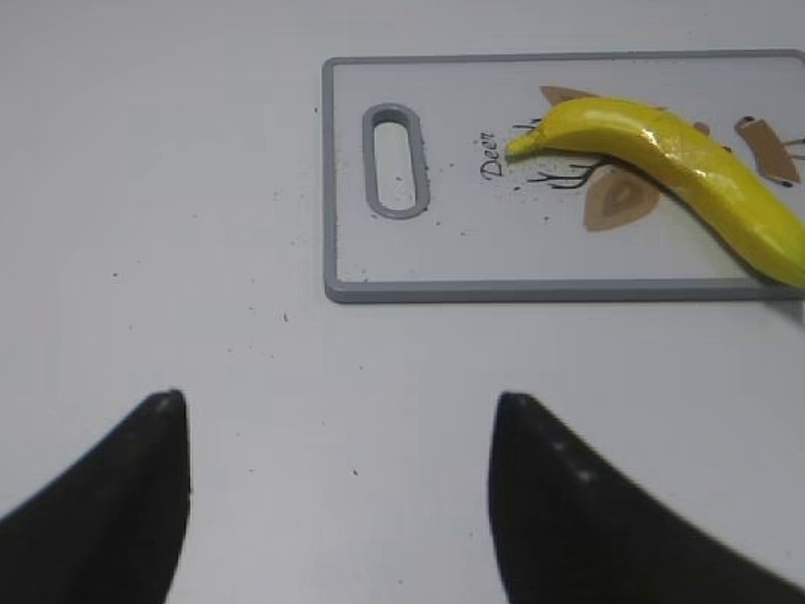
1. Scanning the image from left to right, would you reach the banana at [669, 172] after or before the gripper?
after
2. Scanning sideways across the image, starting from which edge, left or right, would the banana at [669, 172] turn up sooner?
right
